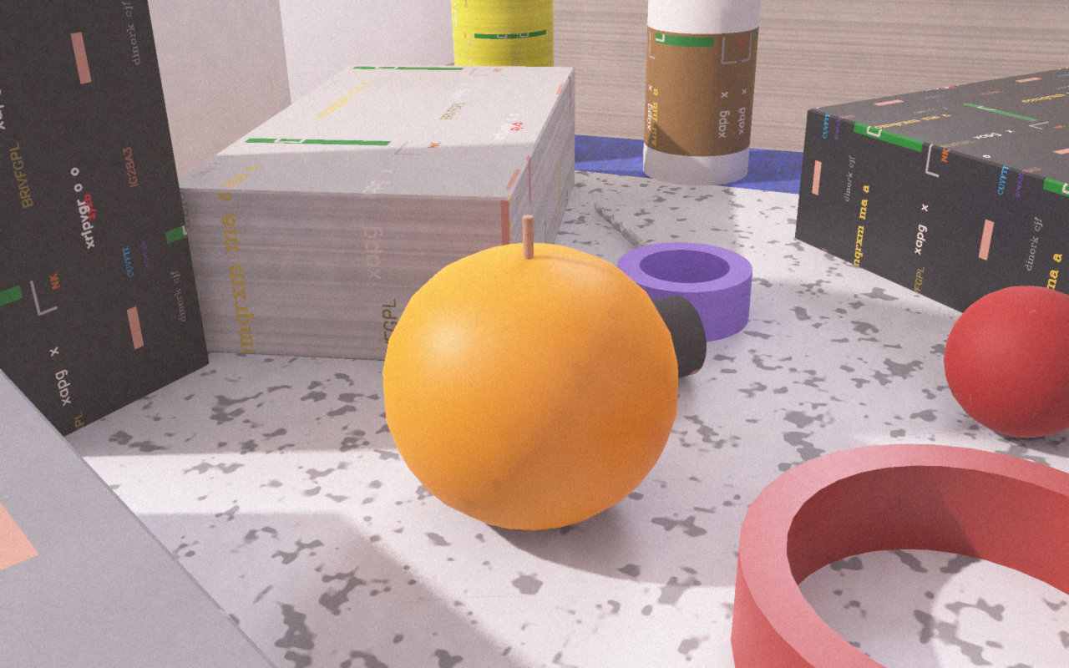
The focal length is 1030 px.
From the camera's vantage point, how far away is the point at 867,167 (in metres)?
0.397

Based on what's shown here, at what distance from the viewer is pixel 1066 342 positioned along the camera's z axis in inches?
10.65

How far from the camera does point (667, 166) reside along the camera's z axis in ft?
1.693

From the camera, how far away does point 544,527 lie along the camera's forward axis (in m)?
0.246

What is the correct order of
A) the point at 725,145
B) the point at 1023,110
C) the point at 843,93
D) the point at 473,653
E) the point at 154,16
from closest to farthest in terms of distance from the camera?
the point at 473,653 → the point at 1023,110 → the point at 725,145 → the point at 843,93 → the point at 154,16

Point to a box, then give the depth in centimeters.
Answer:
(372,200), 32.0 centimeters

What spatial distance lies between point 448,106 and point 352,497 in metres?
0.204

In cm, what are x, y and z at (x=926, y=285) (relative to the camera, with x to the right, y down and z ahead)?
(14.6, -1.8, 38.3)

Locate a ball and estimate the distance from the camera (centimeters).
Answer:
(1013, 361), 27.3 centimeters

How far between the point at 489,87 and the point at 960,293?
0.215m

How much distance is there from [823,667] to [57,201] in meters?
0.230

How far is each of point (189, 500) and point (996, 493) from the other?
0.202 metres

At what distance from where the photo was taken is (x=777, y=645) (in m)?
0.190

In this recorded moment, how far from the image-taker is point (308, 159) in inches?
14.00

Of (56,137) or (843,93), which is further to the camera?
(843,93)

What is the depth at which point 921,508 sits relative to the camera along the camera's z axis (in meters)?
0.244

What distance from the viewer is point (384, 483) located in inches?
10.97

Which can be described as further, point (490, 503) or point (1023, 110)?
point (1023, 110)

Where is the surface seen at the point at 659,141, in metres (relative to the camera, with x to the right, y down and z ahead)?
(0.062, -0.096, 0.515)
